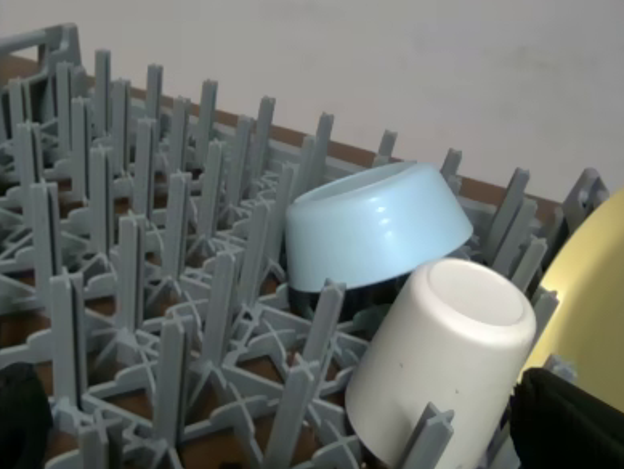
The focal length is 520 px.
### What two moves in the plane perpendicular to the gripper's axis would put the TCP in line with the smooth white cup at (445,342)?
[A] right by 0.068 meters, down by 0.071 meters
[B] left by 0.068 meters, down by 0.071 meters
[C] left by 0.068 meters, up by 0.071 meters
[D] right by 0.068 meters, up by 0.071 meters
A

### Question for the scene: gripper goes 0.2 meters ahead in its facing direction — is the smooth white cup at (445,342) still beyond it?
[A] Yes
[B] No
B

